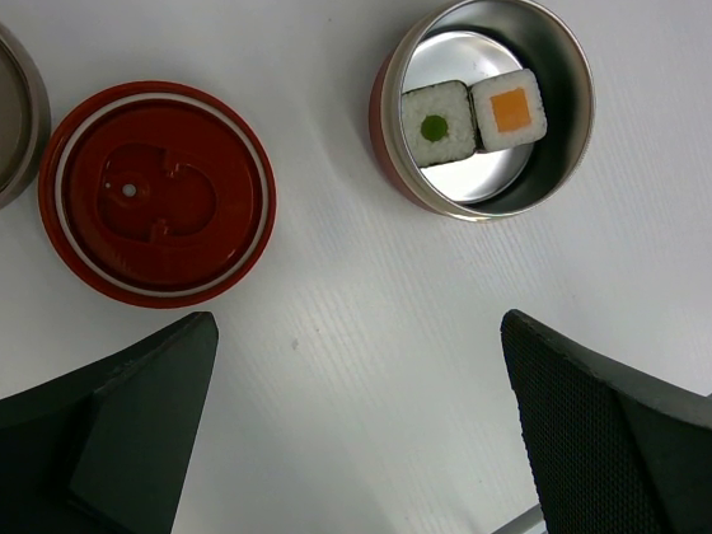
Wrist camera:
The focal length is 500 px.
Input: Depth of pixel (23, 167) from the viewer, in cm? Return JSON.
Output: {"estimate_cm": 23.9}
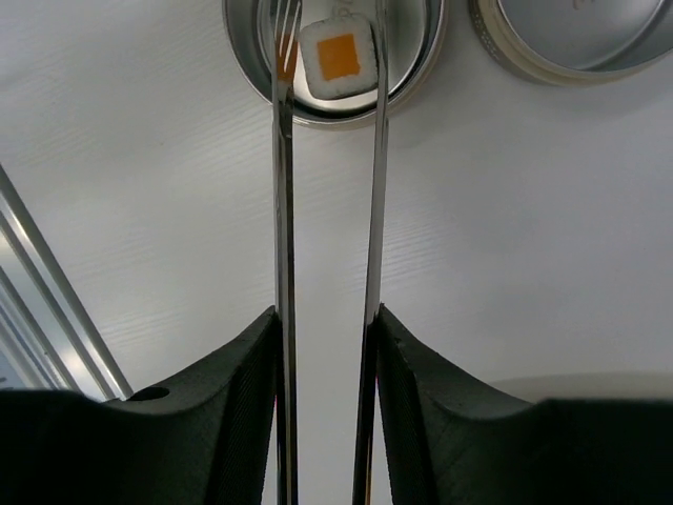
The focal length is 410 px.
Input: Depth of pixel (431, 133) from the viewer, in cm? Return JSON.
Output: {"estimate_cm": 26.2}
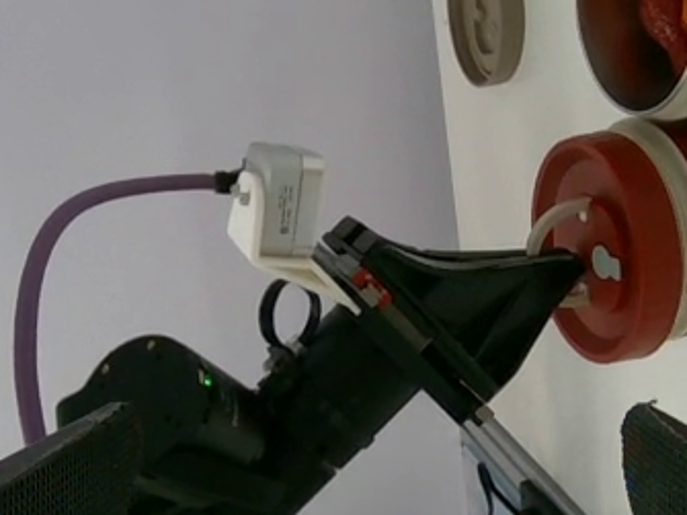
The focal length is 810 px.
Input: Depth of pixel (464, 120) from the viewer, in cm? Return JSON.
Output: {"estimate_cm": 75.9}
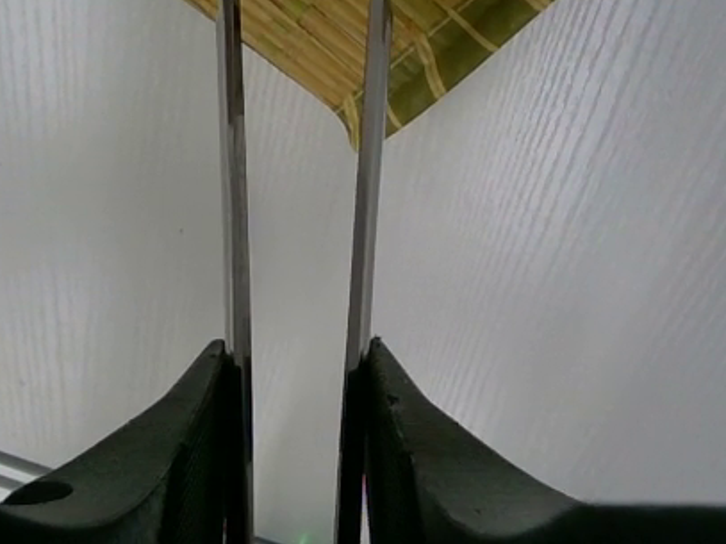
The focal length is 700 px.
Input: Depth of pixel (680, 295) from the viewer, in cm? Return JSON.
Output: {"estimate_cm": 25.8}
